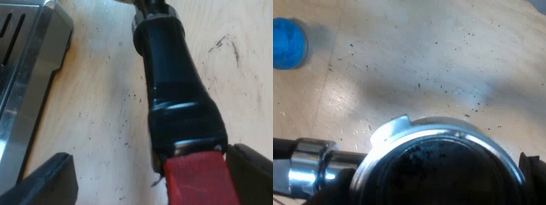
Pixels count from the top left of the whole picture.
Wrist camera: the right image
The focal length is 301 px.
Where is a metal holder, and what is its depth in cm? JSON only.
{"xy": [441, 183], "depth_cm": 12.0}
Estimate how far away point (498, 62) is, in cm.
25.6
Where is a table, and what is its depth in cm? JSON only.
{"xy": [446, 59], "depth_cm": 26.7}
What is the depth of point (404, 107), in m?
0.282
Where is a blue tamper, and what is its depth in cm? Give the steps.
Pixel: (288, 43)
Opposite edges: (290, 19), (290, 68)
Apparent size = 68 - 19 = 49 px
Actual size: about 4.8 cm
Depth = focal length * actual size / apparent size = 301 * 4.8 / 49 = 29.5 cm
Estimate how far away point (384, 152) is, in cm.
9.8
